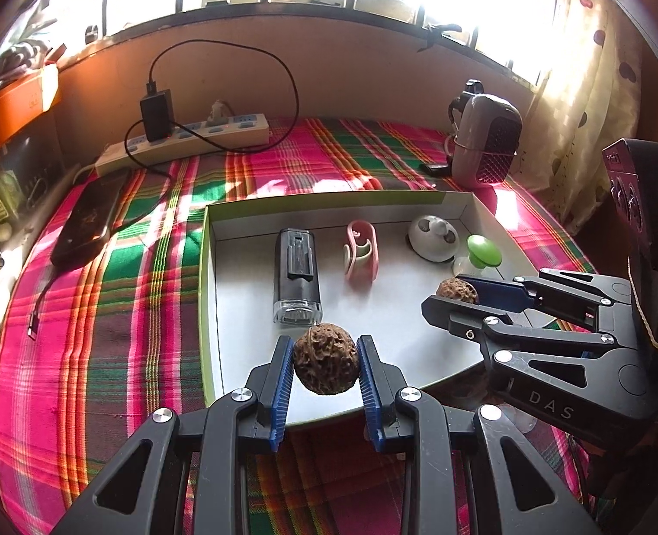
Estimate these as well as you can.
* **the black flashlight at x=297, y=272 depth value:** 15 cm
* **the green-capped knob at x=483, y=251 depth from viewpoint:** 18 cm
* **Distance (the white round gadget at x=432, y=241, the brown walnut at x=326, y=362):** 14 cm
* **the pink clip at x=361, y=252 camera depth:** 19 cm
